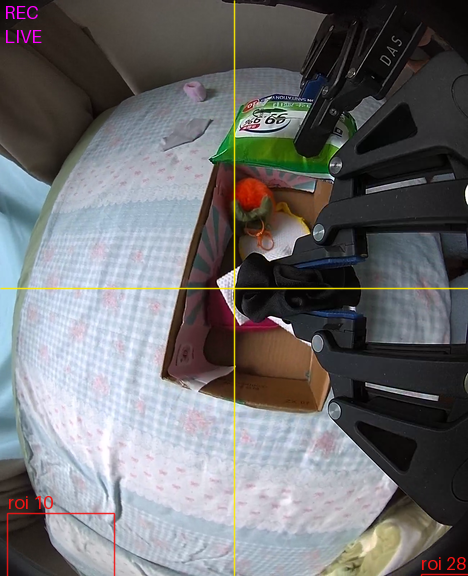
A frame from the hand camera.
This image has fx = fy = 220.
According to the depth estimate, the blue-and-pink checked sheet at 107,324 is 36.5 centimeters from the camera.
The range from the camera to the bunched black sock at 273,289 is 10.3 centimeters.
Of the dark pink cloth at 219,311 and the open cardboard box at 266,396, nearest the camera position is the open cardboard box.
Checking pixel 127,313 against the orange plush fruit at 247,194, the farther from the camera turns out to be pixel 127,313.
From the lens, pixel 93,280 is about 39.1 centimeters away.
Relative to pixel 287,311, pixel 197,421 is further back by 19.9 centimeters.
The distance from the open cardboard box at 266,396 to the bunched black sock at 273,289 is 15.5 centimeters.
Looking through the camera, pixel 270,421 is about 27.2 centimeters away.
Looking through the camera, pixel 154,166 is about 41.9 centimeters away.
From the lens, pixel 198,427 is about 29.3 centimeters away.
